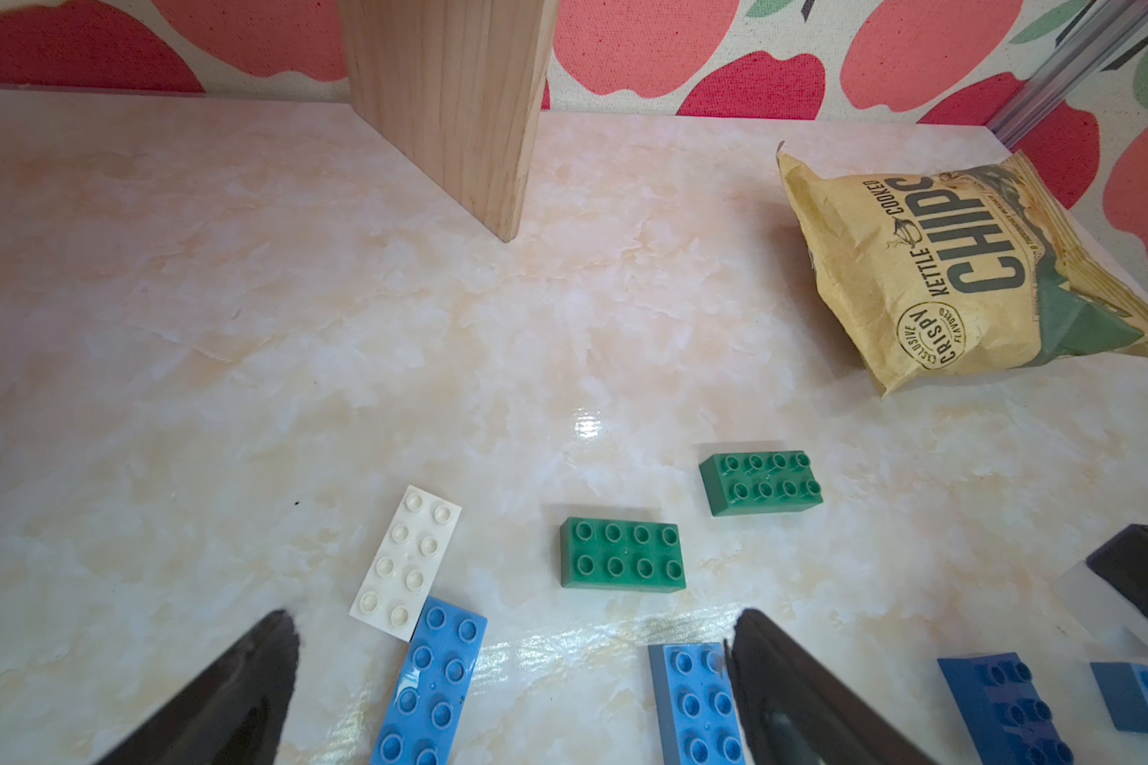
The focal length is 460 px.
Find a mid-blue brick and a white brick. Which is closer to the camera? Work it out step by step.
Mid-blue brick: pixel (414, 742), depth ~ 19.5 cm
White brick: pixel (400, 574), depth ~ 22.5 cm
Compare the depths: 19.5 < 22.5
Answer: mid-blue brick
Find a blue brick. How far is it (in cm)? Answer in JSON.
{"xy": [1027, 759], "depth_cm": 22.0}
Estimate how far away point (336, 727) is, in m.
0.210
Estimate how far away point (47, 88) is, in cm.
40.9
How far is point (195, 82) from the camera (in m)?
0.429
